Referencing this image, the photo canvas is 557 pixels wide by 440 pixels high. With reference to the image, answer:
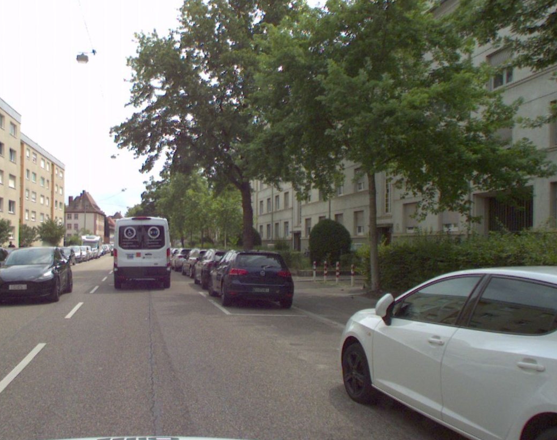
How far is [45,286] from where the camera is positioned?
44.1 feet

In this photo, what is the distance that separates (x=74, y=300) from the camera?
13716 millimetres

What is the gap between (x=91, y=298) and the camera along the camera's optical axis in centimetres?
1432

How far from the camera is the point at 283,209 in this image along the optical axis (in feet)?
188

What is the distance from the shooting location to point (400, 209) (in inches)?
1334

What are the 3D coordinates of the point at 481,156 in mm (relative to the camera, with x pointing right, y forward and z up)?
(5273, 16772, 1708)

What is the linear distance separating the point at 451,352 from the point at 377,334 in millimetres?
1061

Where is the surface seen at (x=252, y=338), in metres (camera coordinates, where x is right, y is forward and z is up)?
(-0.51, 8.80, -1.94)

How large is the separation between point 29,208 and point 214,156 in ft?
149

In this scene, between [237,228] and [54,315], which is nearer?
[54,315]

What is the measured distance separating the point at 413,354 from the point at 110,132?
28.8 meters

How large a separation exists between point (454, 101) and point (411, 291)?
10.6 m

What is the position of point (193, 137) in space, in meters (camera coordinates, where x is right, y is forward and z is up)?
(-5.70, 33.59, 5.29)

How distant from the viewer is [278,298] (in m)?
13.6

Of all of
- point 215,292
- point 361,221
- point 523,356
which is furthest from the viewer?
point 361,221

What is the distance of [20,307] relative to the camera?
12.0 m

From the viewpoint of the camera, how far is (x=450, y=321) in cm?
439

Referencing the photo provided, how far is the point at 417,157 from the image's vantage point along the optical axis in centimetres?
1686

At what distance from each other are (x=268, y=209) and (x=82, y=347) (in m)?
56.3

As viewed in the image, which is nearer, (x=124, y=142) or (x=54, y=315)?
(x=54, y=315)

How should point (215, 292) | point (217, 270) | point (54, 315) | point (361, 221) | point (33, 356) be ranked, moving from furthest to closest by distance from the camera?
point (361, 221)
point (215, 292)
point (217, 270)
point (54, 315)
point (33, 356)

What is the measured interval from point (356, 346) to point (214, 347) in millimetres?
2778

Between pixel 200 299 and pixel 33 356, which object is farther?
pixel 200 299
